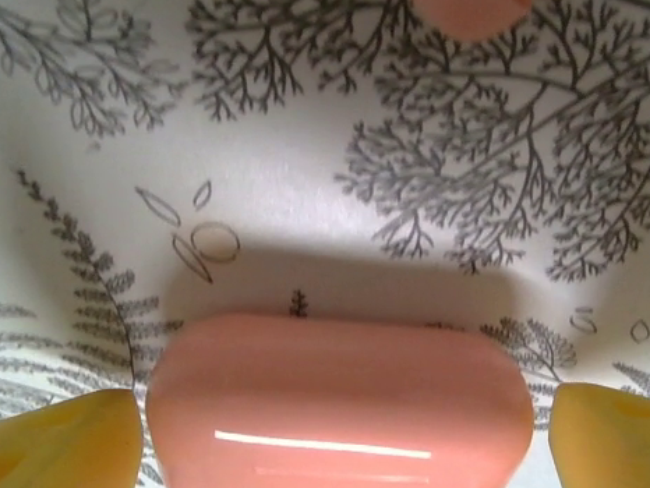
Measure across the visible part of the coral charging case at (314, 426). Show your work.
Actual size: about 5.6 cm
Edge pixels: (147, 416), (528, 440)
Size in pixels = sqrt((528 - 147)^2 + (440 - 416)^2) = 382 px
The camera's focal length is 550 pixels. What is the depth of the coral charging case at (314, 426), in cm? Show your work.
Distance from the camera = focal length * actual size / size in pixels = 550 * 5.6 / 382 = 8.1 cm
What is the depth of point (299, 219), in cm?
7.8
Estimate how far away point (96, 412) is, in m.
0.079
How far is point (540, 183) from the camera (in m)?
0.074
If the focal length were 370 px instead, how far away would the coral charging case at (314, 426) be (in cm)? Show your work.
Distance from the camera = focal length * actual size / size in pixels = 370 * 5.6 / 382 = 5.4 cm
